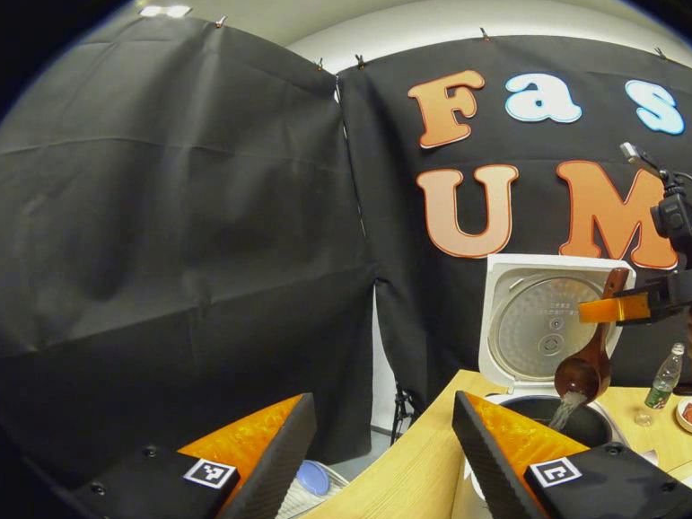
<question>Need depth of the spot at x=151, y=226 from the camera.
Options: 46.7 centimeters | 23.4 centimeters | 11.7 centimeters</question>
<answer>46.7 centimeters</answer>
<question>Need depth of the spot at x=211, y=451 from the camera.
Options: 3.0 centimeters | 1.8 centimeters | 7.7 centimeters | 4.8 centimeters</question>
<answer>7.7 centimeters</answer>
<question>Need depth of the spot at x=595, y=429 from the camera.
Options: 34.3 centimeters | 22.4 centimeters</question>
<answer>22.4 centimeters</answer>
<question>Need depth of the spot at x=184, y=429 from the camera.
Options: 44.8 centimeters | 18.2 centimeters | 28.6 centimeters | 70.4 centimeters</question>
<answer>44.8 centimeters</answer>
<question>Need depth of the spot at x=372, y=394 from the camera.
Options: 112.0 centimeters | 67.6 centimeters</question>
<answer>112.0 centimeters</answer>
